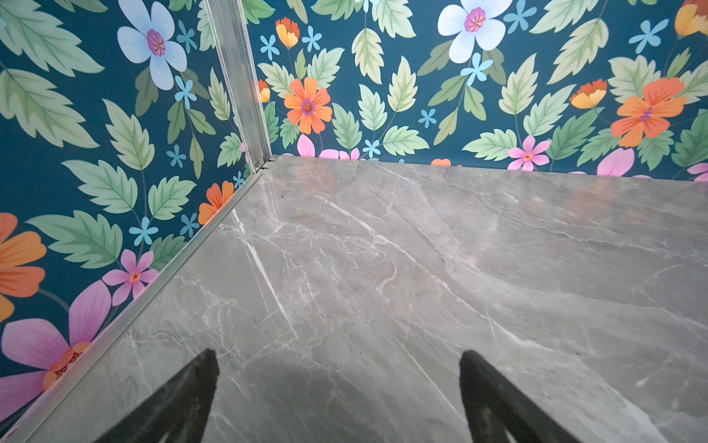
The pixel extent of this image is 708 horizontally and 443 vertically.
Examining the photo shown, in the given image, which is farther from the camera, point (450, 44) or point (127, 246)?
point (450, 44)

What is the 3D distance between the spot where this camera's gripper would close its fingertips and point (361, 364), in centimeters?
10.0

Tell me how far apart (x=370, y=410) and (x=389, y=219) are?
19.3 centimetres

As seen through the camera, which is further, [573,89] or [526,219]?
[573,89]

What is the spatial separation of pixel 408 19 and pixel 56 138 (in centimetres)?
41.4

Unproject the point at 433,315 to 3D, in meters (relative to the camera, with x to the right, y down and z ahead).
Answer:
(0.079, 0.072, 0.207)

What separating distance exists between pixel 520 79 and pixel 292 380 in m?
0.448

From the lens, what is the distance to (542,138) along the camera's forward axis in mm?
383

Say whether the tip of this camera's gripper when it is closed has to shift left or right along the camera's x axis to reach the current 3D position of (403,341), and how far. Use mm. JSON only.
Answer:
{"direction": "right", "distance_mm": 50}

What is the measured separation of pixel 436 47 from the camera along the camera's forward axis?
0.350 m

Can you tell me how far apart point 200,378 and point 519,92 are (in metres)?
0.470

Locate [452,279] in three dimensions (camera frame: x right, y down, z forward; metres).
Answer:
(0.107, 0.049, 0.234)

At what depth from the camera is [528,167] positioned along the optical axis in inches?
16.11

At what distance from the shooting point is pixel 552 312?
8.07 inches

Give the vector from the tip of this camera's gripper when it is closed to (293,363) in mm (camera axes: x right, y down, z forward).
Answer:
(-34, 46, 90)

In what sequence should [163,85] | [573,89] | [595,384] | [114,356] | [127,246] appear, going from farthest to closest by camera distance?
[573,89] → [163,85] → [127,246] → [114,356] → [595,384]

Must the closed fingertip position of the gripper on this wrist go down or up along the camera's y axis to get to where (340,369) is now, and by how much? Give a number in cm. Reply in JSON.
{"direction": "down", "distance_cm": 4.8}

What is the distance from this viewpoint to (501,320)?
20.2cm

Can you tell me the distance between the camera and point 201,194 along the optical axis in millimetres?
388

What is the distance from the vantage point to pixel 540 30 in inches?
12.52

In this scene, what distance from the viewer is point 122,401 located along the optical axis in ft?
0.562

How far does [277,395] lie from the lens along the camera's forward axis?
6.67 inches

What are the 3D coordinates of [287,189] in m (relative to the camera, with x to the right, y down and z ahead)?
(-0.078, -0.048, 0.370)

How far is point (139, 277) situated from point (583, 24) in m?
0.620

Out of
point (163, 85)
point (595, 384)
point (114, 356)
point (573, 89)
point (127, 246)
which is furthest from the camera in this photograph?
point (573, 89)

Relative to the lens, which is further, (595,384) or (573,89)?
(573,89)

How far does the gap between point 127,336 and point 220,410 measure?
188mm
